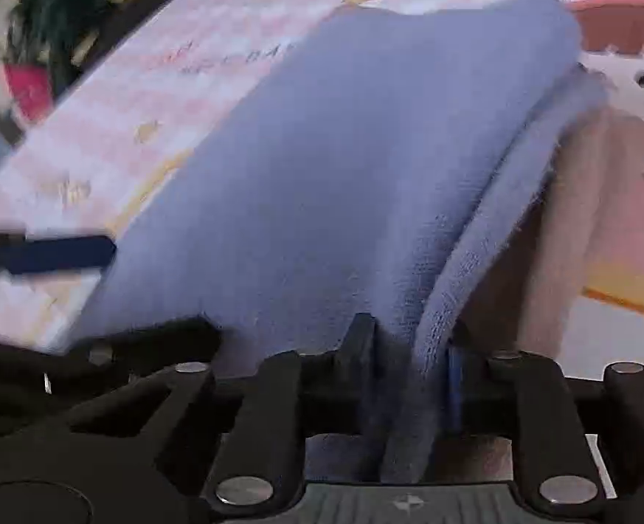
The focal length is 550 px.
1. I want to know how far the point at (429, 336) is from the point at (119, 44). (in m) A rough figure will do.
Estimated: 0.63 metres.
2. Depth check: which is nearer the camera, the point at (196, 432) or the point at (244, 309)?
I'd say the point at (196, 432).
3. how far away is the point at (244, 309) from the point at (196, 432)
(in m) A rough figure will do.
Close to 0.10 metres.
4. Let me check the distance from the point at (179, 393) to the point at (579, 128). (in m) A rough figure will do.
Around 0.12 metres, point to point.
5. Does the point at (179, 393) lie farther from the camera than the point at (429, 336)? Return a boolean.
False
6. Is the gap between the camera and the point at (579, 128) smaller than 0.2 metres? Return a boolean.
True
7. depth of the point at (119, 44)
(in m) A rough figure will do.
The camera is 0.61 metres from the point at (119, 44).
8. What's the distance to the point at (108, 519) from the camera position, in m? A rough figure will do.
Estimated at 0.05 metres.
